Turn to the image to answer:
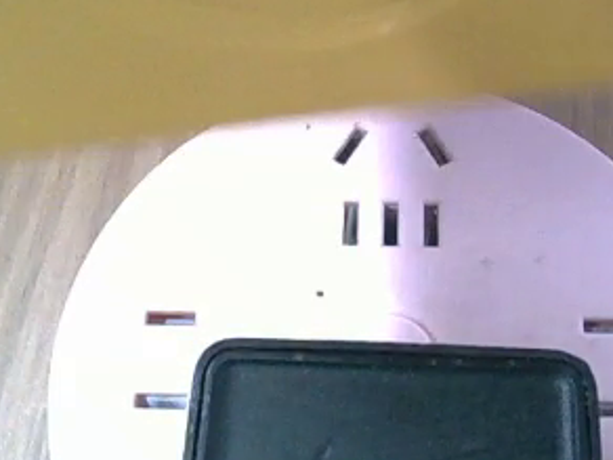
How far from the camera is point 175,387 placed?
118mm

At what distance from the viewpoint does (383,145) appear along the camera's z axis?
5.07 inches

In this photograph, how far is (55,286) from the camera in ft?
0.545

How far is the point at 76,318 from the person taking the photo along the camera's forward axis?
0.416 ft

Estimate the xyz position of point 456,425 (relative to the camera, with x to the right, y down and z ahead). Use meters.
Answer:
(0.013, 0.016, 0.068)

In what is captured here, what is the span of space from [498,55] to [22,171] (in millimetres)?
151

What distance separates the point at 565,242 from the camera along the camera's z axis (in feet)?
0.395

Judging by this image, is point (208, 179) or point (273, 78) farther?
point (208, 179)

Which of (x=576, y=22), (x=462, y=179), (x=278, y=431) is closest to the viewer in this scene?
(x=576, y=22)

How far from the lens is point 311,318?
116 millimetres

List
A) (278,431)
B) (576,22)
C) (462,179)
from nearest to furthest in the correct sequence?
1. (576,22)
2. (278,431)
3. (462,179)

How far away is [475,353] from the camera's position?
0.071 metres

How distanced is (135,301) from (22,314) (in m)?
0.049

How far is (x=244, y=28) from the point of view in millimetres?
46

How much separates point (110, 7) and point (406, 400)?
40 millimetres

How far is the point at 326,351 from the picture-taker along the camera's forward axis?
0.072 metres

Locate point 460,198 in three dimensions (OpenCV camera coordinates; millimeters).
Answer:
(24, -5, 125)

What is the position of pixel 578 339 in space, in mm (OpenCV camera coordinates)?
(38, 15, 113)

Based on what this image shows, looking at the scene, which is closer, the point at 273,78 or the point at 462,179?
the point at 273,78

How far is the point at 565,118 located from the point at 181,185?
86 millimetres

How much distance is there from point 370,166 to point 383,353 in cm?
6.1

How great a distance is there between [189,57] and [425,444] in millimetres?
38

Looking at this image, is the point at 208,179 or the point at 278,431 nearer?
the point at 278,431
